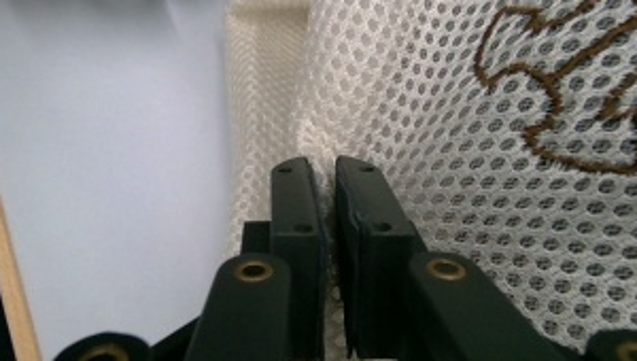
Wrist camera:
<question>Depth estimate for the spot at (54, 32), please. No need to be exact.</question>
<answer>The z-distance from the camera to the spot at (54, 32) is 8 in.</answer>
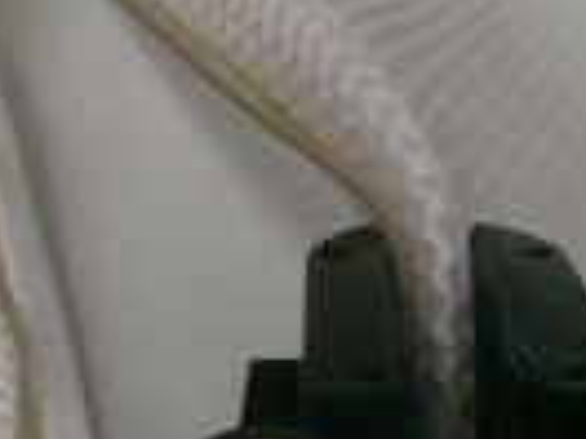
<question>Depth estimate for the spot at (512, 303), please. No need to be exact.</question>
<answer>The z-distance from the camera to the spot at (512, 303) is 3 in.</answer>
